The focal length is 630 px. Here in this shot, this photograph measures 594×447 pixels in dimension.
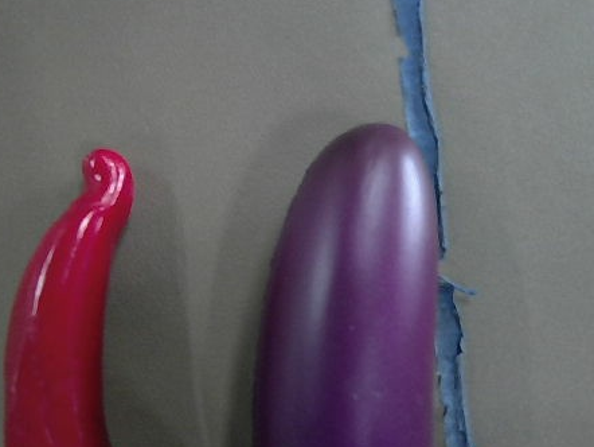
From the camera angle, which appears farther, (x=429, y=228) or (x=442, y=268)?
(x=442, y=268)

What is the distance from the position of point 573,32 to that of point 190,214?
12.3cm

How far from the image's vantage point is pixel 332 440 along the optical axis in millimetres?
136

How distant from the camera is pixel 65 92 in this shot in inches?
6.72

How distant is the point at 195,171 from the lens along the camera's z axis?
172 mm

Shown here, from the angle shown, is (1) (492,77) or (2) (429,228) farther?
(1) (492,77)

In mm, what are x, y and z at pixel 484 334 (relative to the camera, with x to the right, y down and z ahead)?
(53, 31, 175)

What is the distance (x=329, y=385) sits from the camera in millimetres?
138

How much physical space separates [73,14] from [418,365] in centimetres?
12.9

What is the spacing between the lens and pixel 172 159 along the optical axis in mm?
172

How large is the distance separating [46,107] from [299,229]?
0.077 metres

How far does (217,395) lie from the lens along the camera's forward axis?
168 mm

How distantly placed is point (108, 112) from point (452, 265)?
0.340ft

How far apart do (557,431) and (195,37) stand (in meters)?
0.150

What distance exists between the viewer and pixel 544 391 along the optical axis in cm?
17.5

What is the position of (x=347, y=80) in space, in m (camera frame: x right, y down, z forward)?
(0.014, -0.040, 0.176)

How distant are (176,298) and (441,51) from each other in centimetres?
10.2

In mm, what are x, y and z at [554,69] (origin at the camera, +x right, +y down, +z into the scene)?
(76, -45, 181)

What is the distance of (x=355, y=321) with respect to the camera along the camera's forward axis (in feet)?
0.457

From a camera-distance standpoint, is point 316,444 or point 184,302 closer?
point 316,444

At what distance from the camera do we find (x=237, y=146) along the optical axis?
0.568 ft
